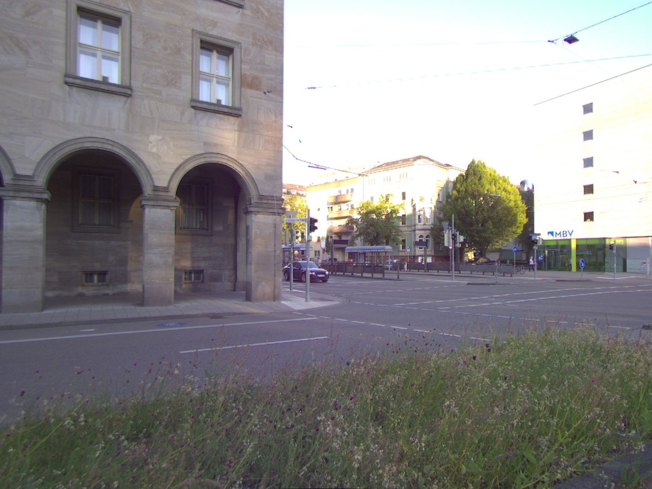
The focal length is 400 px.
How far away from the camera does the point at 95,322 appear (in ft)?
33.7

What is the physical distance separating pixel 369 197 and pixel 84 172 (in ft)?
199

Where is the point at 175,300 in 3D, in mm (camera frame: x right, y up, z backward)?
(-5164, -1848, -13688)

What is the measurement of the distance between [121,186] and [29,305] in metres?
5.77

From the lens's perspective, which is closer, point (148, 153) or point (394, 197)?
point (148, 153)

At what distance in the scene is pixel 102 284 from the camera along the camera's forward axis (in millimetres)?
15224

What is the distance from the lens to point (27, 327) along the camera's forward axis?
954 centimetres

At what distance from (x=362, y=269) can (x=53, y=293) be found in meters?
23.1

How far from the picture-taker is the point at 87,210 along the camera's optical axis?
15285 mm

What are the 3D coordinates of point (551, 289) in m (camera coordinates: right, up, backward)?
(10.56, -2.04, -18.80)

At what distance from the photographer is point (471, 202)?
184 feet

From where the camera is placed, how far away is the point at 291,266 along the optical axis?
21.7 m

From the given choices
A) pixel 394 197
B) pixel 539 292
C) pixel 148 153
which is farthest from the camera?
pixel 394 197

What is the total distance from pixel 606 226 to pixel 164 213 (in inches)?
2095

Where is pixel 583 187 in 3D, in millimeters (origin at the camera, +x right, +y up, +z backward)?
(33810, 7157, -52925)

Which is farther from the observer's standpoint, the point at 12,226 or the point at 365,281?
the point at 365,281

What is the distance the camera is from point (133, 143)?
12751mm

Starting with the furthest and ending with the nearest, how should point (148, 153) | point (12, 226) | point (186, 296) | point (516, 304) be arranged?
point (186, 296) > point (516, 304) > point (148, 153) > point (12, 226)

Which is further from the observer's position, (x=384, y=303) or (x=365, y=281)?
(x=365, y=281)

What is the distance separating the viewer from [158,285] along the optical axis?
13.1 meters

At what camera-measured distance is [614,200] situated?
48.2 meters

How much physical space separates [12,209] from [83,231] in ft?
12.6

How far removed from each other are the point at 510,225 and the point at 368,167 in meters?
25.7
